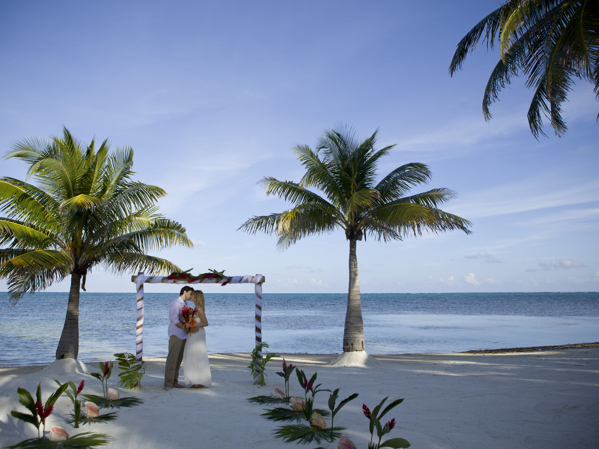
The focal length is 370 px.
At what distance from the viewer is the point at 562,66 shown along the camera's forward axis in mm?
7303

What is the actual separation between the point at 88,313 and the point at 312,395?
130 feet

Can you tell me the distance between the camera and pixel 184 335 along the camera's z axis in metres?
7.05

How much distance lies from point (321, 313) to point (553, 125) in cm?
3699

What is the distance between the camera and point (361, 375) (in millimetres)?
8922

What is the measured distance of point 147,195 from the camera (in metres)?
9.93

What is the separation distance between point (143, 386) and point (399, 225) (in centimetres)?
786

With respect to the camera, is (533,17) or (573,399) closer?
(573,399)

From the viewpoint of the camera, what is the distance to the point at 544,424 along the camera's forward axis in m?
4.97

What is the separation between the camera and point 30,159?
945 cm

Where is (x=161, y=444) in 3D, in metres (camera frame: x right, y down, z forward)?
(-1.56, 2.50, 4.16)

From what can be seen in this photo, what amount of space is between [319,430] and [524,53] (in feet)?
31.9

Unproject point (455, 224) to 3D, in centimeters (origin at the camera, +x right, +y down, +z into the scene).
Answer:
(439, 1, 1065)

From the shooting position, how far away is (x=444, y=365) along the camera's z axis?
1036 cm

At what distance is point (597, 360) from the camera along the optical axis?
10.2m

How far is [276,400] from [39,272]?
689cm

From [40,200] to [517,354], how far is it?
48.5ft

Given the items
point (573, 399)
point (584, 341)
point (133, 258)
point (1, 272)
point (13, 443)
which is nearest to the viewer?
point (13, 443)

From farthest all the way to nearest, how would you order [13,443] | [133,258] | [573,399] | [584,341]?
1. [584,341]
2. [133,258]
3. [573,399]
4. [13,443]

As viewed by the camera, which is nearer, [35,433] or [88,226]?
[35,433]

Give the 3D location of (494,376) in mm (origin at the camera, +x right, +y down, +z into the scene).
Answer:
(4337, 3384, 8427)

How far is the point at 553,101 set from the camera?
8.10 meters

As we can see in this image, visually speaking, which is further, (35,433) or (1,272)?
(1,272)
